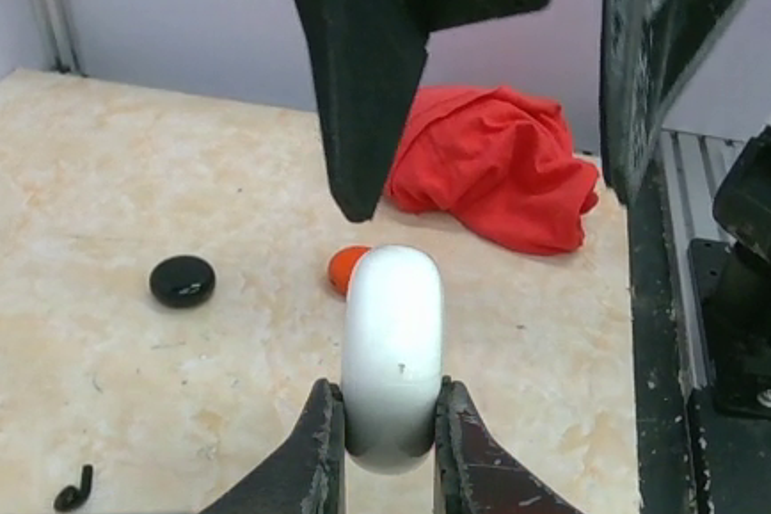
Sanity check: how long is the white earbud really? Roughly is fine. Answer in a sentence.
In the real world, the longest dimension of the white earbud is about 5 cm.
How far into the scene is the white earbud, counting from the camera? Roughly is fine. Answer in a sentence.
The camera sees the white earbud at a depth of 13 cm.
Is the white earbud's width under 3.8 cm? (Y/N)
Y
